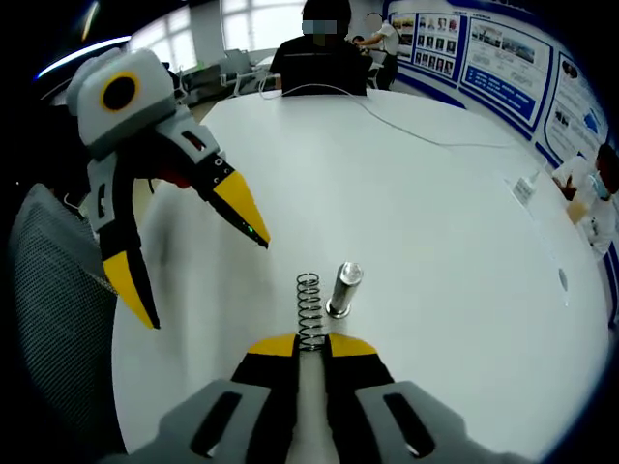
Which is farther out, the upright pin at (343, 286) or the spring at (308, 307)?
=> spring
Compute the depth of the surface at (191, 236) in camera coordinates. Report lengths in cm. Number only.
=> 17.4
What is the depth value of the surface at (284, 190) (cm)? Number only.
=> 20.6
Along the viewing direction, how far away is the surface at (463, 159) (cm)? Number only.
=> 26.3
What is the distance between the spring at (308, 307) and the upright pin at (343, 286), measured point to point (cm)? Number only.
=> 5.6
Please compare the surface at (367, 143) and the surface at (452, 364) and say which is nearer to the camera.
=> surface at (452, 364)
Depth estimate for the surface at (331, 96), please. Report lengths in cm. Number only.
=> 42.5
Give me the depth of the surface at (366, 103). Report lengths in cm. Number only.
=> 39.1
